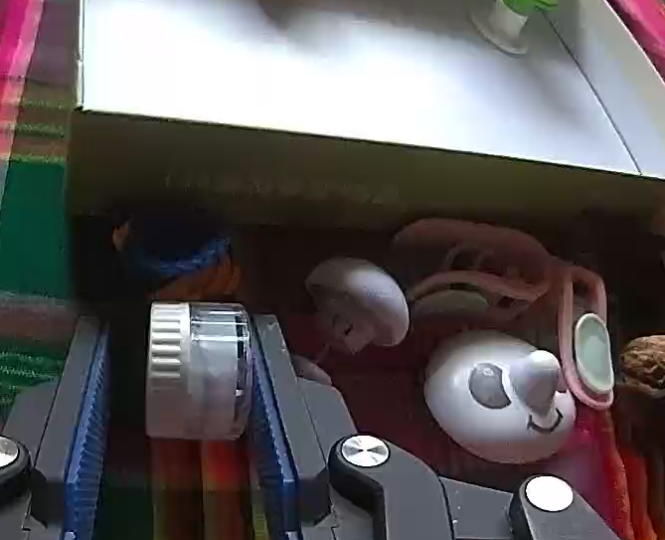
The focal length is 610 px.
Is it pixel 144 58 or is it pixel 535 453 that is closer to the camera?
pixel 535 453

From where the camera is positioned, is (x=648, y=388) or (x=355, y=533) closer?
(x=355, y=533)

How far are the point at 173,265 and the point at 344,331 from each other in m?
0.040

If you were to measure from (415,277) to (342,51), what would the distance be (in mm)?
94

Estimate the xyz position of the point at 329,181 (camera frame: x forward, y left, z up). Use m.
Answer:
(0.141, 0.001, 0.020)

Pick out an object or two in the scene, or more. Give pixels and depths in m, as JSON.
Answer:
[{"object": "box wall", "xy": [326, 180], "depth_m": 0.141}]

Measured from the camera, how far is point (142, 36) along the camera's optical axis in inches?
6.72

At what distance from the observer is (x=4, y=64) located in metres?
0.147

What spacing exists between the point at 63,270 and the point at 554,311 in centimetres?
12.8

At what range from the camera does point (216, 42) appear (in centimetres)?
18.2

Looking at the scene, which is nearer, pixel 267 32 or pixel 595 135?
pixel 267 32

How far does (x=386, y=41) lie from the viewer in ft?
0.723

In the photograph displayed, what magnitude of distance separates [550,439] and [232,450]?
0.243ft

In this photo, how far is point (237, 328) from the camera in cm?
11.1

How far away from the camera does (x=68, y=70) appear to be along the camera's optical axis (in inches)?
6.09

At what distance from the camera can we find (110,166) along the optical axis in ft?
0.393

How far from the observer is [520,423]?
134mm

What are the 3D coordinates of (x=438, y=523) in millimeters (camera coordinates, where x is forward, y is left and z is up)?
(74, -15, -33)
